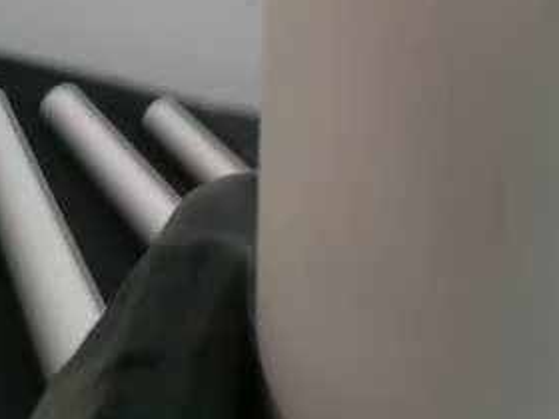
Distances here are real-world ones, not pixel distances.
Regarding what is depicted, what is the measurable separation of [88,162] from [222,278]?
1.480ft

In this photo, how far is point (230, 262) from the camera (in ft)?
0.222

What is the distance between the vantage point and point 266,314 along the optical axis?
0.061 meters

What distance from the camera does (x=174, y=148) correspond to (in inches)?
23.31

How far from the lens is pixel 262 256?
6.1cm

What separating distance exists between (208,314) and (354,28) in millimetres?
24

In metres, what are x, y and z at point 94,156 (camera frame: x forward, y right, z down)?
(0.503, -0.111, -0.033)

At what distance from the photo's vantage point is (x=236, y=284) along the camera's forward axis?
6.6cm

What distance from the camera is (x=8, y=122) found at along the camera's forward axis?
1.603 feet

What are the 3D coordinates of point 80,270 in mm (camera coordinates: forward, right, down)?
(400, -94, 28)

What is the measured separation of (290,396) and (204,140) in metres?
0.549

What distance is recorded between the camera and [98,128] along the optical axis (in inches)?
20.67

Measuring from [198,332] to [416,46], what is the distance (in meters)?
0.026

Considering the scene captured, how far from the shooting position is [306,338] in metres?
0.058

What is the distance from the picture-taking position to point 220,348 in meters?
0.061

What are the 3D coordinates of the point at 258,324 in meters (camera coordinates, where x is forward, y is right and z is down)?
(0.064, -0.002, 0.009)
